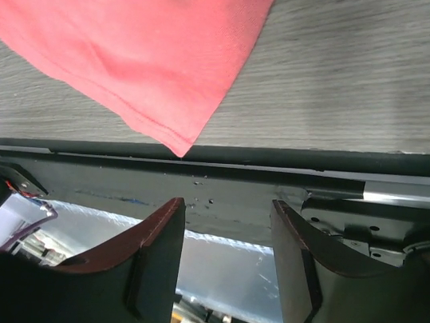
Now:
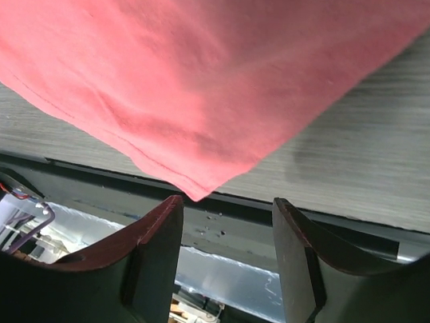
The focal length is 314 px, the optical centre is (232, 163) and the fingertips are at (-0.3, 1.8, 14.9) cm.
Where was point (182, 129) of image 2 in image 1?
[161, 70]
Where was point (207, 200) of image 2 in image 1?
[193, 162]
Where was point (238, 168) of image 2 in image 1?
[210, 105]
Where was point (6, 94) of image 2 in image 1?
[15, 66]
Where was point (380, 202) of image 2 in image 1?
[333, 123]
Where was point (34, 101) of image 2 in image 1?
[37, 62]
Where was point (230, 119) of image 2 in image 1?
[196, 48]
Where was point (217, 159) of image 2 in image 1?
[192, 98]
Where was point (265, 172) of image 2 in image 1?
[234, 108]
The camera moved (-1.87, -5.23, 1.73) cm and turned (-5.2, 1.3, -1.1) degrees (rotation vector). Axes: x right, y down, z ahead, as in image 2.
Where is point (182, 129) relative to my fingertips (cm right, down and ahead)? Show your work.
Same point in image 1: (161, 70)
Lens distortion: small
Without the rotation = (161, 70) rotated by (5.2, -1.3, 1.1) degrees = (153, 36)
Shift in y = 36 - 129 = -93 px
Pixels from centre = 36 - 163 = -127 px
Depth = (focal length * move down - pixels from centre * move ahead) / shift = (314 * (-5.23) - (-127) * 1.73) / (-93) = (-1642.22 - (-219.71)) / (-93) = -1422.51 / (-93) = 15.3 cm
Right of the camera = (x - centre x) * depth / focal length = (182 - 232) * 15.3 / 314 = -2.4 cm
Down from the camera = (y - centre y) * depth / focal length = (129 - 163) * 15.3 / 314 = -1.7 cm
From the fingertips = (right, down, depth) - fingertips = (-2.4, -1.7, 15.3) - (-0.3, 1.8, 14.9) = (-2.1, -3.5, 0.4) cm
Between the fingers? no
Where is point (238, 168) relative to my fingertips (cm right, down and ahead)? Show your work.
Same point in image 1: (210, 105)
Lens distortion: small
Without the rotation = (210, 105) rotated by (5.2, -1.3, 1.1) degrees = (204, 74)
Shift in y = 74 - 168 = -94 px
Pixels from centre = 74 - 163 = -89 px
Depth = (focal length * move down - pixels from centre * move ahead) / shift = (314 * (-5.23) - (-89) * 1.73) / (-94) = (-1642.22 - (-153.97)) / (-94) = -1488.25 / (-94) = 15.8 cm
Right of the camera = (x - centre x) * depth / focal length = (238 - 232) * 15.8 / 314 = 0.3 cm
Down from the camera = (y - centre y) * depth / focal length = (168 - 163) * 15.8 / 314 = 0.3 cm
From the fingertips = (right, down, depth) - fingertips = (0.3, 0.3, 15.8) - (-0.3, 1.8, 14.9) = (0.6, -1.5, 0.9) cm
Between the fingers? no
